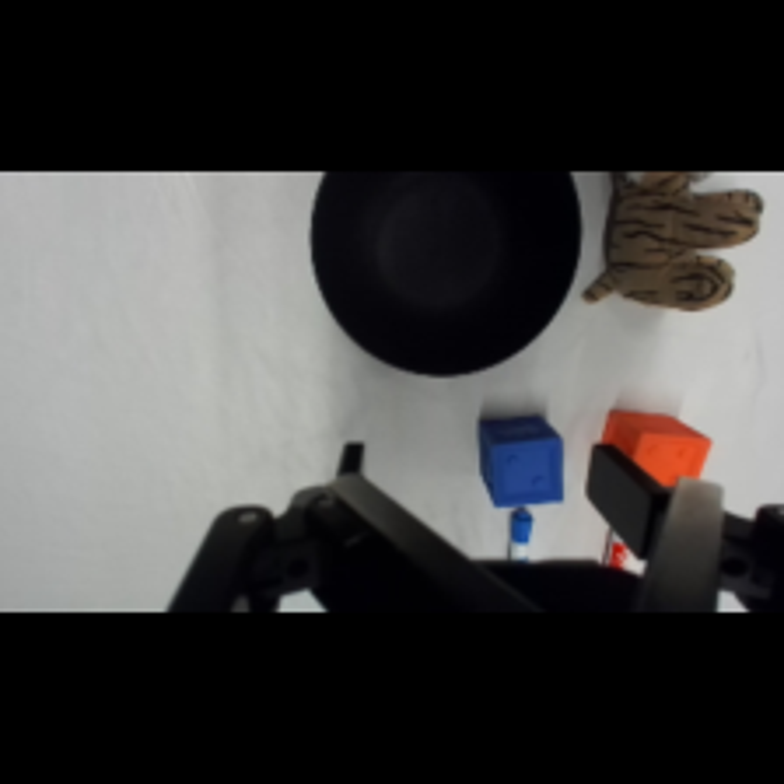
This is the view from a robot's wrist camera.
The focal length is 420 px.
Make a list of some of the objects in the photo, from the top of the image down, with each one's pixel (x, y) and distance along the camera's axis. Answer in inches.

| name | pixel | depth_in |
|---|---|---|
| striped plush tiger | [659, 229] | 11.1 |
| black bowl | [439, 274] | 13.3 |
| orange cube | [666, 449] | 13.0 |
| blue cube | [523, 456] | 13.0 |
| blue marker | [519, 523] | 15.3 |

